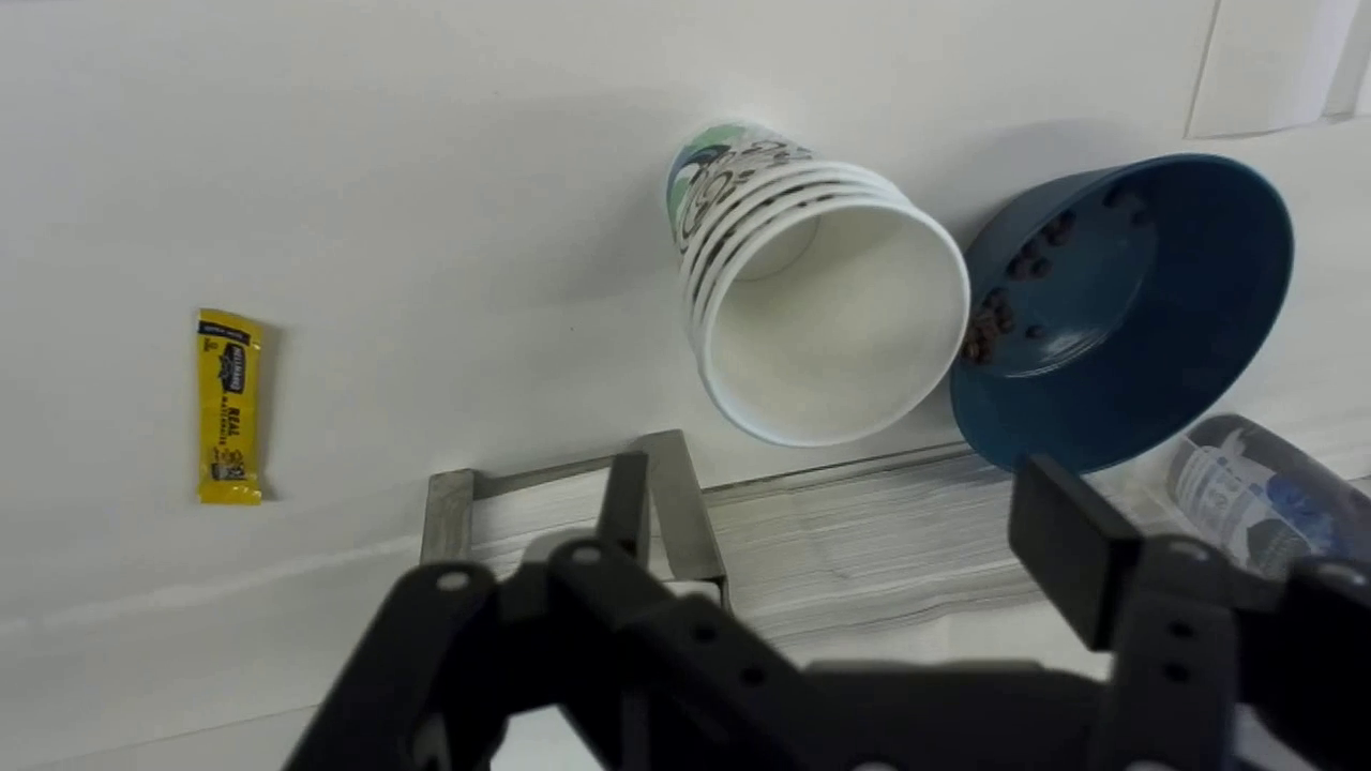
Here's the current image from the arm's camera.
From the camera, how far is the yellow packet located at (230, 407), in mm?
375 mm

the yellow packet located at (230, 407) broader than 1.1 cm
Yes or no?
yes

